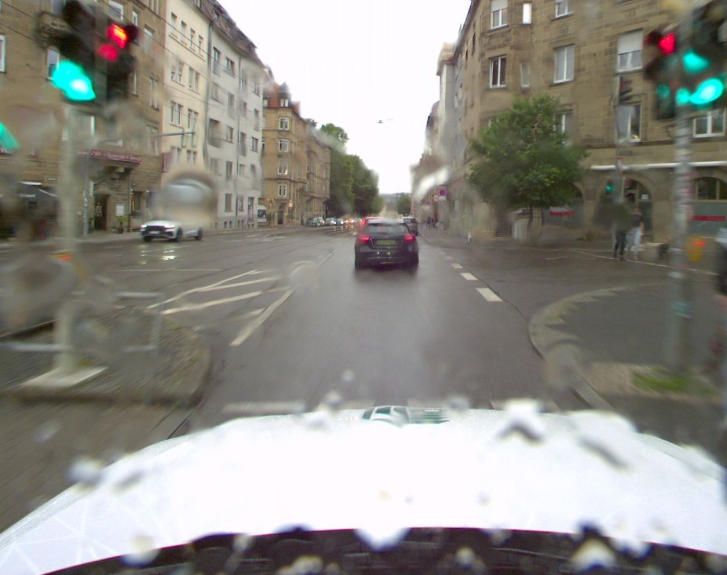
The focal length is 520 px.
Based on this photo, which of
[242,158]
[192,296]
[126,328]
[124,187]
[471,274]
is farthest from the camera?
[242,158]

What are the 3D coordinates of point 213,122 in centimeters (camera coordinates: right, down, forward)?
(-1431, -1574, 4942)

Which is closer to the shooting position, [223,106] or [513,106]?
[513,106]

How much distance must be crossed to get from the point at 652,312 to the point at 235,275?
374 inches

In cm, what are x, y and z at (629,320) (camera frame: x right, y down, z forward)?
(337, 40, 647)

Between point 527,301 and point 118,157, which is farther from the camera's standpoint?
point 118,157

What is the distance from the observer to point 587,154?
72.6ft

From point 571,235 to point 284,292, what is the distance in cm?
2107

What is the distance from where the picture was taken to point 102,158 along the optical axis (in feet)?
104

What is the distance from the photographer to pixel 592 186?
997 inches

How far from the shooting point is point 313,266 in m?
15.7

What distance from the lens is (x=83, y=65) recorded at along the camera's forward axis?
164 inches

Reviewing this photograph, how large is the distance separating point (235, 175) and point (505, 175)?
41.2 metres

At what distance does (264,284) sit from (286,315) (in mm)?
3587

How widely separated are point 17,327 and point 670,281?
8.30 m

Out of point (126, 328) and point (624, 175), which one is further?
point (624, 175)

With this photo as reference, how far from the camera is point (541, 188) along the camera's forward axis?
2176 cm

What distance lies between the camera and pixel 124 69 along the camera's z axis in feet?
14.7

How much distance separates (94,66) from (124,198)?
34.1 m

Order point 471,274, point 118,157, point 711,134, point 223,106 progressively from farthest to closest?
point 223,106, point 118,157, point 711,134, point 471,274

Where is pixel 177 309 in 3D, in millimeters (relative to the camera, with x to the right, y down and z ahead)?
(-2897, 292, 8604)

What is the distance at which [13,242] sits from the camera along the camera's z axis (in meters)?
25.3

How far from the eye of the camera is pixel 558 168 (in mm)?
21054
